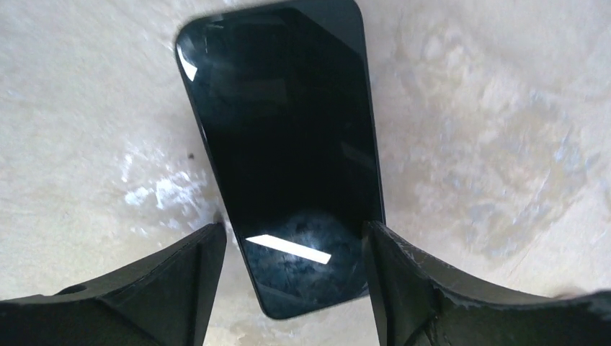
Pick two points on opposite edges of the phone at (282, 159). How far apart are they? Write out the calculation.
Actual size ≈ 7.3 cm
Endpoints: (215, 173), (375, 141)
Apparent size = √((375 - 215)² + (173 - 141)²) = 163 px
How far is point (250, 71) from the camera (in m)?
0.123
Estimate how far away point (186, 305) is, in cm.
10.3
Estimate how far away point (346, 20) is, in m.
0.120
